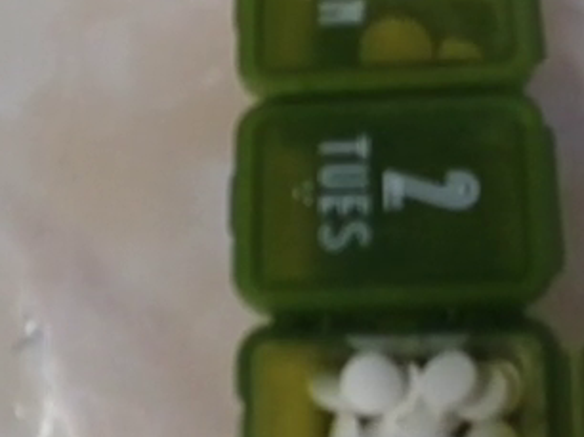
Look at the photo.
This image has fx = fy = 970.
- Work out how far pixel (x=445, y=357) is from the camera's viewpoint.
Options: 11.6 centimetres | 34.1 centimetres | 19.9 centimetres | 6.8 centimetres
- 11.6 centimetres
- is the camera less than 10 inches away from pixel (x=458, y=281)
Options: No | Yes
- Yes
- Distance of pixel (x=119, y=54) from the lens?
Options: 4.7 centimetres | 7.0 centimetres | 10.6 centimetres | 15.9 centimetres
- 15.9 centimetres
